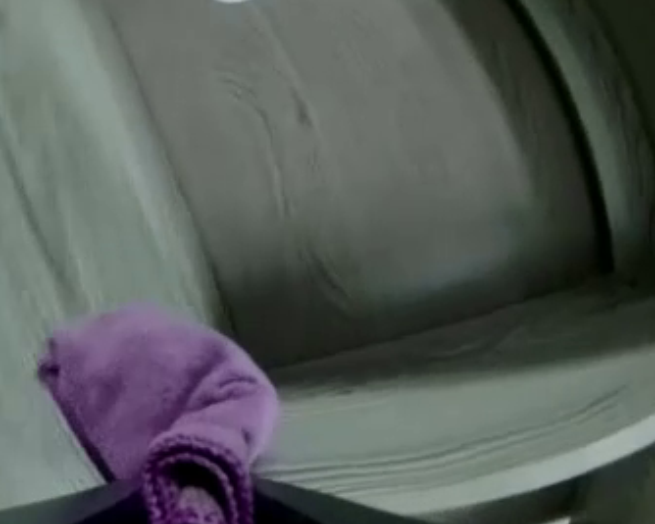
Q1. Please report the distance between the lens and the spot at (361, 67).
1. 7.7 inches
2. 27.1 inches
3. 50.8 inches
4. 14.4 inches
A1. 1. 7.7 inches

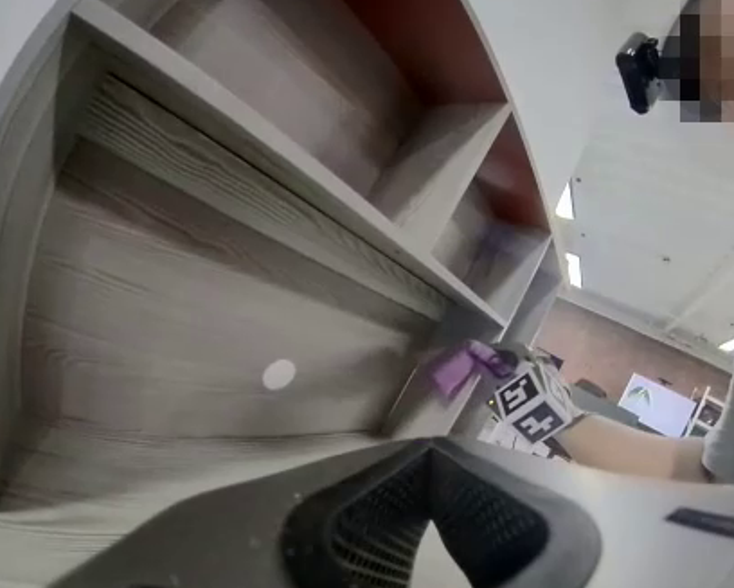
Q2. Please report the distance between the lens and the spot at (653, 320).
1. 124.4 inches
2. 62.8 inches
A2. 1. 124.4 inches

